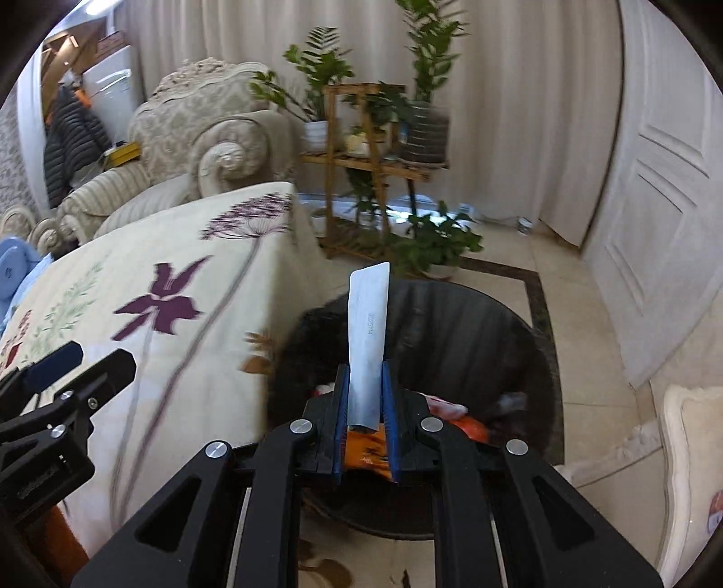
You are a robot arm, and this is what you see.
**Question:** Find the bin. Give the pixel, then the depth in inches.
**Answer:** (475, 326), 11.5 inches

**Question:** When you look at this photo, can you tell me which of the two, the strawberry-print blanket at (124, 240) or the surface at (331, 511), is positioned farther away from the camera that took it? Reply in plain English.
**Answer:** I don't see a strawberry-print blanket.

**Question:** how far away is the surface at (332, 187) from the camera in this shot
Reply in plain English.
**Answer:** It's about 39.5 inches away.

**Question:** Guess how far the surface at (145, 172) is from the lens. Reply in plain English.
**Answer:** It's roughly 46.2 inches from the lens.

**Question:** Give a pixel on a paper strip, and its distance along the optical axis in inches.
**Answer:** (368, 326), 5.3 inches

